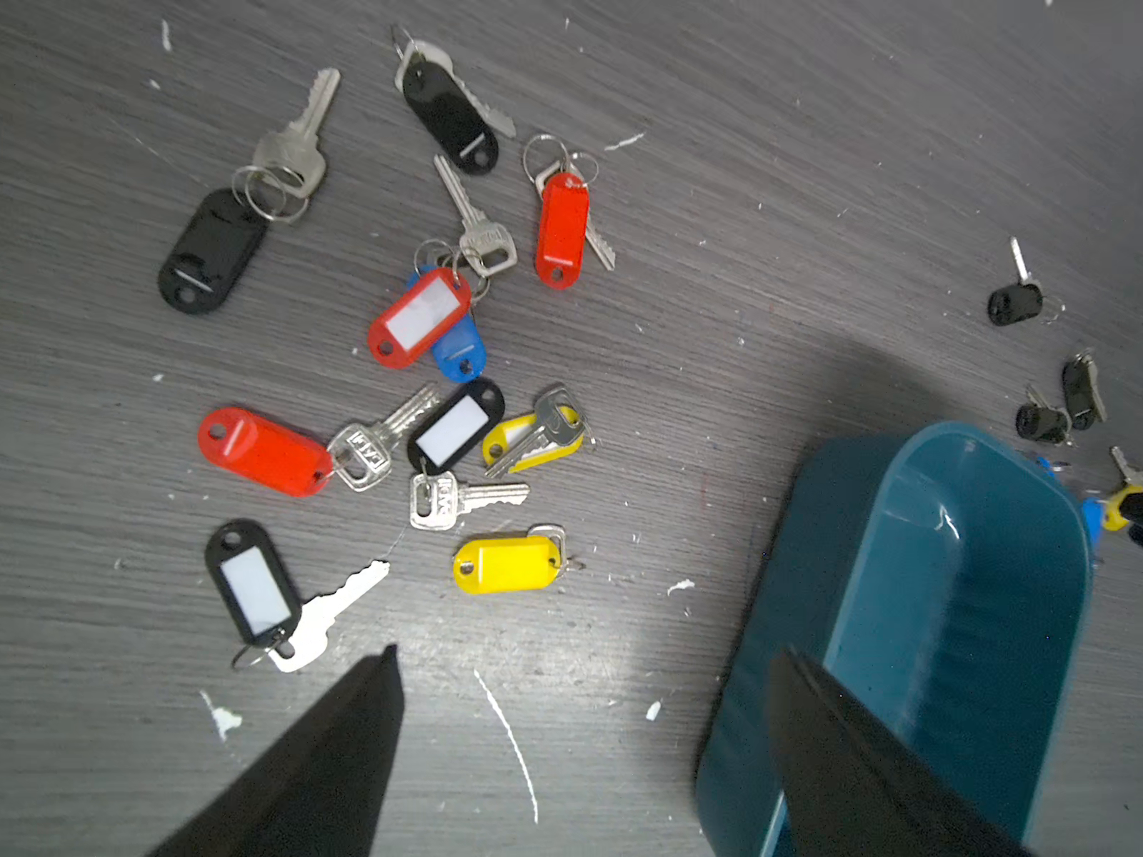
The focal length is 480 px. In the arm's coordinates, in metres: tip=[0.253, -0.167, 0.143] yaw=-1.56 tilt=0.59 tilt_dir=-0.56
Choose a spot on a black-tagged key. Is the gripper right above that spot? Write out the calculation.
Black-tagged key: at (222, 236)
Where the gripper would land: (477, 541)
Offset right in the image ≈ -0.097 m
Offset up in the image ≈ 0.116 m
Image right, in the arm's axes = (cos(yaw), sin(yaw)) = (cos(-1.56), sin(-1.56)) = (0.011, -1.000)
Image up, in the arm's axes = (-sin(yaw), cos(yaw)) = (1.000, 0.011)
Move = offset right × image right + offset up × image up = -0.097 × (0.011, -1.000) + 0.116 × (1.000, 0.011) = (0.115, 0.098) m
Goal = tip + move = (0.253, -0.167) + (0.115, 0.098) = (0.368, -0.069) m
Distance to move = √(0.115² + 0.098²) = 0.151 m
Lined up (within 0.02 m)? 0.151 ≥ 0.02, so no
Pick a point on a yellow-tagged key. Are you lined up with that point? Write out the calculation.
Yellow-tagged key: at (493, 563)
Where the gripper would land: (477, 541)
Offset right in the image ≈ 0.007 m
Offset up in the image ≈ -0.010 m
Image right, in the arm's axes = (cos(yaw), sin(yaw)) = (cos(-1.56), sin(-1.56)) = (0.011, -1.000)
Image up, in the arm's axes = (-sin(yaw), cos(yaw)) = (1.000, 0.011)
Move = offset right × image right + offset up × image up = 0.007 × (0.011, -1.000) + (-0.010) × (1.000, 0.011) = (-0.010, -0.007) m
Goal = tip + move = (0.253, -0.167) + (-0.010, -0.007) = (0.243, -0.174) m
Distance to move = √((-0.010)² + (-0.007)²) = 0.012 m
Lined up (within 0.02 m)? 0.012 < 0.02, so yes
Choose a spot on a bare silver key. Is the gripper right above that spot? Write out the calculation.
Bare silver key: at (360, 448)
Where the gripper would land: (477, 541)
Offset right in the image ≈ -0.049 m
Offset up in the image ≈ 0.040 m
Image right, in the arm's axes = (cos(yaw), sin(yaw)) = (cos(-1.56), sin(-1.56)) = (0.011, -1.000)
Image up, in the arm's axes = (-sin(yaw), cos(yaw)) = (1.000, 0.011)
Move = offset right × image right + offset up × image up = -0.049 × (0.011, -1.000) + 0.040 × (1.000, 0.011) = (0.039, 0.049) m
Goal = tip + move = (0.253, -0.167) + (0.039, 0.049) = (0.292, -0.118) m
Distance to move = √(0.039² + 0.049²) = 0.063 m
Lined up (within 0.02 m)? 0.063 ≥ 0.02, so no
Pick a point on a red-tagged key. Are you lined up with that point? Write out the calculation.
Red-tagged key: at (256, 448)
Where the gripper would land: (477, 541)
Offset right in the image ≈ -0.086 m
Offset up in the image ≈ 0.041 m
Image right, in the arm's axes = (cos(yaw), sin(yaw)) = (cos(-1.56), sin(-1.56)) = (0.011, -1.000)
Image up, in the arm's axes = (-sin(yaw), cos(yaw)) = (1.000, 0.011)
Move = offset right × image right + offset up × image up = -0.086 × (0.011, -1.000) + 0.041 × (1.000, 0.011) = (0.040, 0.086) m
Goal = tip + move = (0.253, -0.167) + (0.040, 0.086) = (0.293, -0.081) m
Distance to move = √(0.040² + 0.086²) = 0.095 m
Lined up (within 0.02 m)? 0.095 ≥ 0.02, so no
